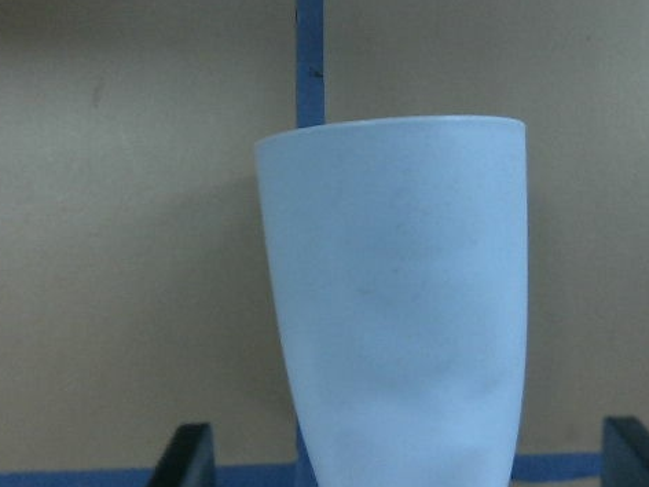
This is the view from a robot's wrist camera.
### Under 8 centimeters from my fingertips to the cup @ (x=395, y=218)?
Yes

